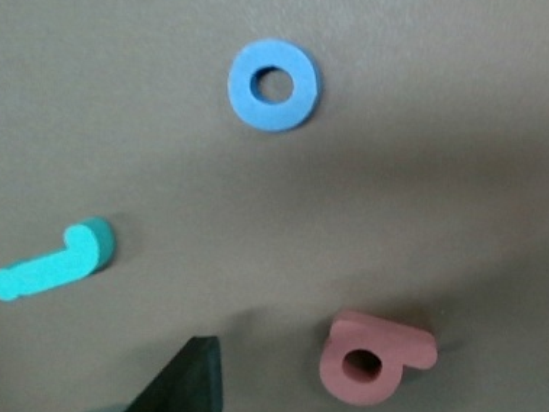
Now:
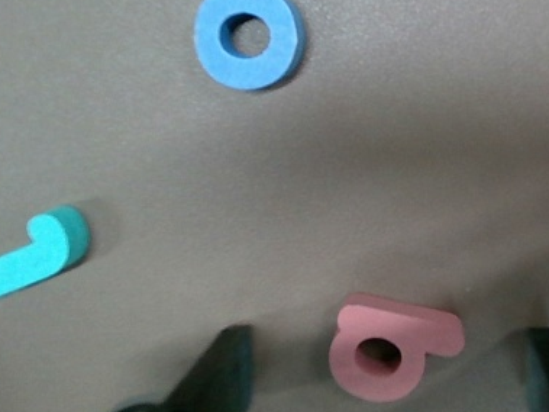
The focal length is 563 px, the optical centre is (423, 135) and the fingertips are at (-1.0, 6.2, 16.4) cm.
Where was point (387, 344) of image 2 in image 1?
[370, 355]
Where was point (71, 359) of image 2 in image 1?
[87, 353]
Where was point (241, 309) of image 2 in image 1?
[244, 318]
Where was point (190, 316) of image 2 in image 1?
[198, 321]
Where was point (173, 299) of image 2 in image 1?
[183, 306]
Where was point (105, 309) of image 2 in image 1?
[122, 311]
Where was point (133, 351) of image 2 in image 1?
[144, 350]
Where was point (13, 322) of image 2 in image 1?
[39, 318]
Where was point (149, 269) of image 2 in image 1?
[166, 277]
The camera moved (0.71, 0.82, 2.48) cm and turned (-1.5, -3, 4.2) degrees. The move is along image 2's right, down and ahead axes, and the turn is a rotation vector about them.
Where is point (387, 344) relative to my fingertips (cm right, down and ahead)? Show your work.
In image 1: (370, 355)
Lens distortion: small
With the camera's turn undone = (370, 355) rotated by (1.5, 3, -4.2) degrees = (415, 340)
Parallax in x = 415 - 387 = 28 px
Pixels from centre = 415 - 423 = -8 px
Depth = (focal length * move right - pixels from centre * move ahead) / parallax = (563 * 0.71 - (-8) * 2.48) / 28 = (399.73 - (-19.84)) / 28 = 419.57 / 28 = 15.0 cm
Right of the camera = (x - centre x) * depth / focal length = (387 - 423) * 15.0 / 563 = -1.0 cm
Down from the camera = (y - centre y) * depth / focal length = (344 - 135) * 15.0 / 563 = 5.6 cm
From the fingertips = (right, down, depth) - fingertips = (-1.0, 5.6, 15.0) - (-1.0, 6.2, 16.4) = (0.0, -0.6, -1.4) cm
Is that point where the fingertips would close? yes
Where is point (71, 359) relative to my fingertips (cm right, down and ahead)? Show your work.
In image 1: (87, 353)
Lens distortion: small
With the camera's turn undone = (87, 353) rotated by (1.5, 3, -4.2) degrees = (144, 352)
Parallax in x = 144 - 71 = 73 px
Pixels from centre = 144 - 423 = -279 px
Depth = (focal length * move right - pixels from centre * move ahead) / parallax = (563 * 0.71 - (-279) * 2.48) / 73 = (399.73 - (-691.92)) / 73 = 1091.65 / 73 = 15.0 cm
Right of the camera = (x - centre x) * depth / focal length = (71 - 423) * 15.0 / 563 = -9.4 cm
Down from the camera = (y - centre y) * depth / focal length = (359 - 135) * 15.0 / 563 = 6.0 cm
From the fingertips = (right, down, depth) - fingertips = (-9.4, 6.0, 15.0) - (-1.0, 6.2, 16.4) = (-8.4, -0.2, -1.4) cm
Is that point where the fingertips would close? no
